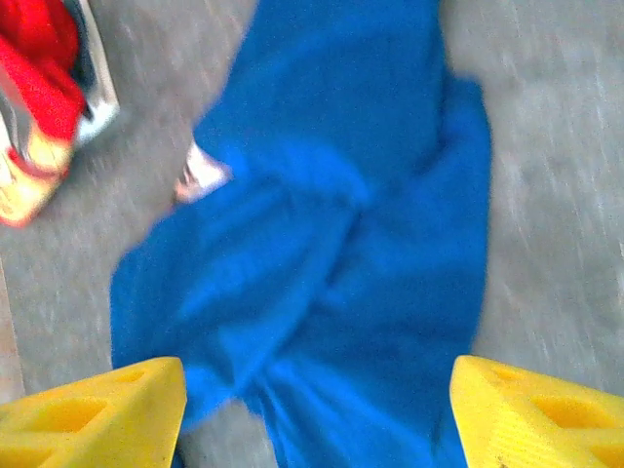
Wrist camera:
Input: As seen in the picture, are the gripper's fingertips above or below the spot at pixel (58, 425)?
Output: above
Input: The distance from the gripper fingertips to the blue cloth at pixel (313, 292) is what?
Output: 0.192m
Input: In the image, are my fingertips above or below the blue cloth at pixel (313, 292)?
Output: below
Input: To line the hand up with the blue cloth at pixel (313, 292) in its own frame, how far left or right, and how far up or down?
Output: 0.002m left, 0.093m down
